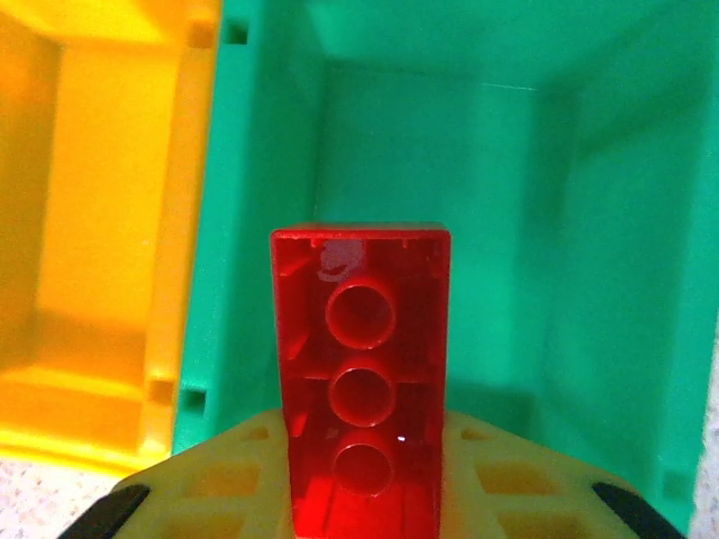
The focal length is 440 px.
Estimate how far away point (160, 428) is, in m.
0.108
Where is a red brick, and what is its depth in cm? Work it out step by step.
Location: (362, 376)
Opposite edges: (281, 382), (444, 382)
Span in the image = 444 - 281 = 163 px
True span ≈ 3.1 cm
Distance = focal length × true span / span in the image = 440 × 3.1 / 163 = 8.4 cm
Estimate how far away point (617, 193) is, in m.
0.128
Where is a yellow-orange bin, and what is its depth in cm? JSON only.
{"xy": [101, 225], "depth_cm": 18.9}
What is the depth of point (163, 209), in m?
0.106
